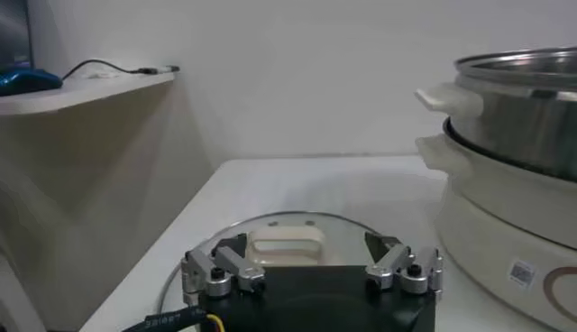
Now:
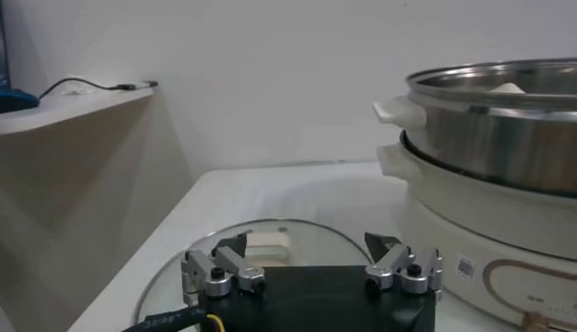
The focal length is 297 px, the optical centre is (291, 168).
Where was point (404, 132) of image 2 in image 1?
[448, 122]
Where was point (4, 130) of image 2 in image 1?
[28, 110]
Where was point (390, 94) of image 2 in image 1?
[423, 83]
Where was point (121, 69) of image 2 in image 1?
[142, 53]
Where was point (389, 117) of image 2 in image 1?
[438, 104]
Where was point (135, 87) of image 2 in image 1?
[157, 72]
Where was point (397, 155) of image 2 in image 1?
[441, 147]
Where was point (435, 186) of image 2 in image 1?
[488, 181]
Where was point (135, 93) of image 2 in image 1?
[156, 77]
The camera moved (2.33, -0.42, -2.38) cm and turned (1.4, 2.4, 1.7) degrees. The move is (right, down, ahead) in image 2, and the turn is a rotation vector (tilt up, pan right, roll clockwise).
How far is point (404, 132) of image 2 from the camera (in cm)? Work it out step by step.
Match in image 1: (448, 122)
Lens distortion: small
Without the rotation = (448, 122) rotated by (-1.4, -2.4, -1.7) degrees = (431, 126)
Parallax in x = 431 - 404 = 27 px
Pixels from centre = 431 - 291 = 140 px
Depth = (focal length * move right - pixels from centre * move ahead) / parallax = (297 * 2.33 - 140 * (-2.38)) / 27 = (692.01 - (-333.2)) / 27 = 1025.21 / 27 = 38.0 cm
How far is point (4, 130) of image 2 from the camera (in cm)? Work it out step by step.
Match in image 1: (28, 110)
Lens distortion: small
Without the rotation = (28, 110) rotated by (-1.4, -2.4, -1.7) degrees = (5, 124)
Parallax in y = 124 - 130 = -6 px, too small to triangulate
Estimated depth: about 38.0 cm
